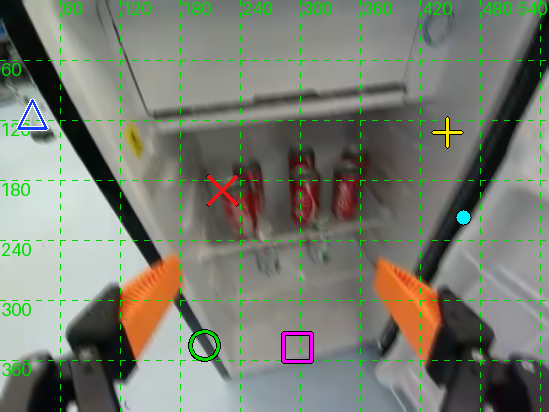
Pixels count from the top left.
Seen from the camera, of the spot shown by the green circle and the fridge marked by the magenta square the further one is the fridge marked by the magenta square.
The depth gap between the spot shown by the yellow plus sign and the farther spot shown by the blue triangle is 92.4 in.
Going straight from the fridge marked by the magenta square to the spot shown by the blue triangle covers 143.1 in.
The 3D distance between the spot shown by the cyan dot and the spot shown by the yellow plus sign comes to 5.0 in.
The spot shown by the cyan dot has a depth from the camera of 13.8 in.
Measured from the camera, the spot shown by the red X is 17.2 in away.
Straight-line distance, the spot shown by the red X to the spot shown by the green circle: 12.9 in.
